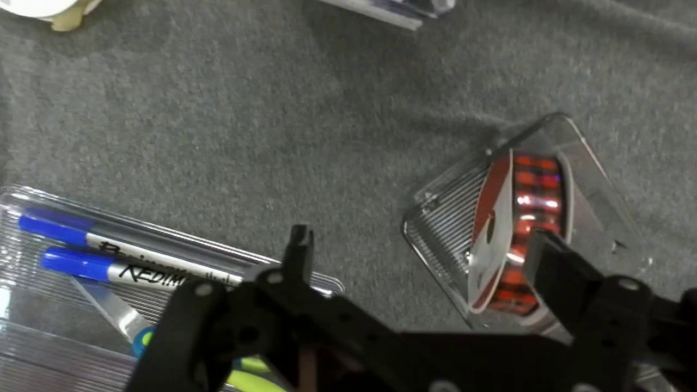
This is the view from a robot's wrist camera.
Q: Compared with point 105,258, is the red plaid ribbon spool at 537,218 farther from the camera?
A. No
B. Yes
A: A.
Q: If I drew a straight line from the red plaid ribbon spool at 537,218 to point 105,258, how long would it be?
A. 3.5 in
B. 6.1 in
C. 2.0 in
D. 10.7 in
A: D.
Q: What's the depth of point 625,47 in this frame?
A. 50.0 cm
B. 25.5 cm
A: B.
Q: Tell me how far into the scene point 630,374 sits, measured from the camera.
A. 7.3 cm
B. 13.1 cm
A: A.
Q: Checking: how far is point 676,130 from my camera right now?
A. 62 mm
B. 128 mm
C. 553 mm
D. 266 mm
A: D.
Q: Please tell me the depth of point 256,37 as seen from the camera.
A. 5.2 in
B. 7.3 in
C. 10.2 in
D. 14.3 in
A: C.
